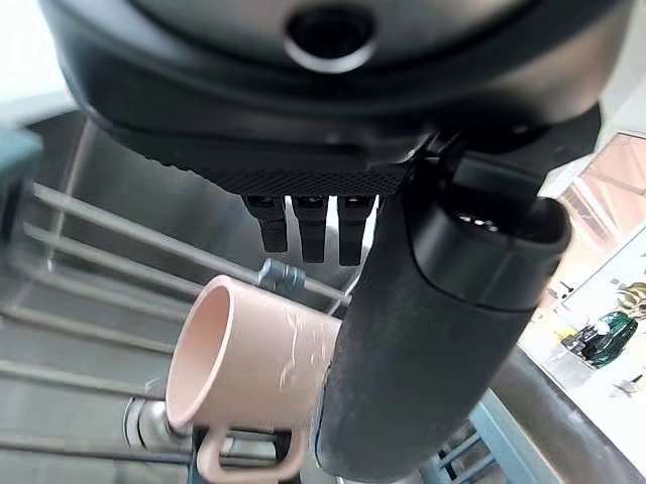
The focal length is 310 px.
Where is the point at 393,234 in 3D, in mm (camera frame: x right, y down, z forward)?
(12, -4, 67)

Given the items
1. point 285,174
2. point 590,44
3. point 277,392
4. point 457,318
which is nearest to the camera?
point 590,44

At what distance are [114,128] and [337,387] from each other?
3.02 inches

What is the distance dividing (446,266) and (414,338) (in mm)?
18

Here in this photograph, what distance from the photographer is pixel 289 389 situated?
0.19 metres

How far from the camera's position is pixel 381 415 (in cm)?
7.5

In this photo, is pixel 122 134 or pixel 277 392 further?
pixel 277 392

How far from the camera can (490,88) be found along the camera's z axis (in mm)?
42

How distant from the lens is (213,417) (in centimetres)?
16.6

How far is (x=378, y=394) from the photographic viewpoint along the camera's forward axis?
0.07 metres

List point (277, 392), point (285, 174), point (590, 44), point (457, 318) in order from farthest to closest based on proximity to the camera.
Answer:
point (277, 392), point (285, 174), point (457, 318), point (590, 44)

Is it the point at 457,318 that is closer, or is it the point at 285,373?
the point at 457,318

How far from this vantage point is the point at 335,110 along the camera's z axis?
0.05m

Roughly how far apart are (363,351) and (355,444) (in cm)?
3.0

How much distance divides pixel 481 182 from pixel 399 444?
2.58 inches

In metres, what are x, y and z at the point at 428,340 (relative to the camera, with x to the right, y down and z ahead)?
(0.019, 0.018, 0.063)

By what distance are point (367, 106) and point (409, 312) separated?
0.04 meters

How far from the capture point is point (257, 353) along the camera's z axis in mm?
175

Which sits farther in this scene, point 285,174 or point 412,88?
point 285,174

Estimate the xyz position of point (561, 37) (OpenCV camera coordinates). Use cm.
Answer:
(2.8, -2.7, 3.7)

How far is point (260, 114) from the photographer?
0.05m

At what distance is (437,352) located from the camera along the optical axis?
0.208ft

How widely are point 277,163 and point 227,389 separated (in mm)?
147
